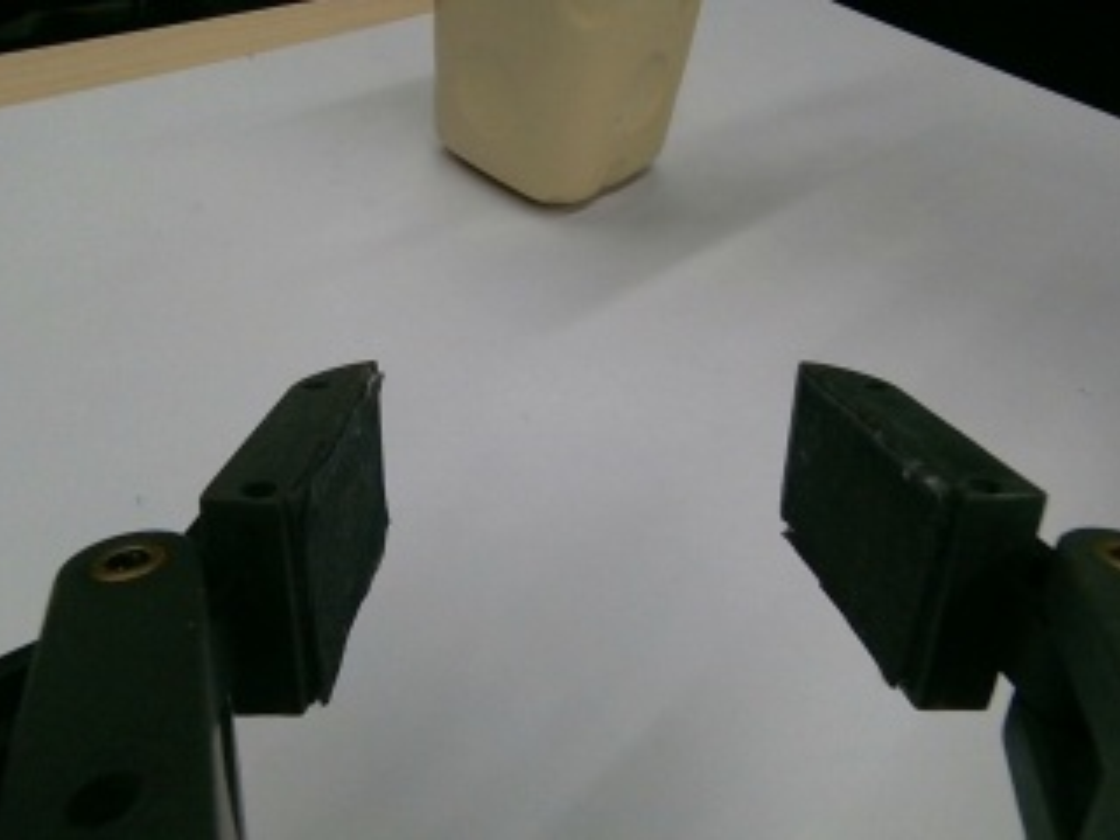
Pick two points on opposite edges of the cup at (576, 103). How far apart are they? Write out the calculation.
Actual size: about 9.7 cm
Edges: (435, 103), (673, 103)
Size in pixels = 673 - 435 = 238 px
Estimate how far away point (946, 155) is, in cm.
39.2
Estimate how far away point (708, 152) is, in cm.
36.4
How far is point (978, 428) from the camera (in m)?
0.25
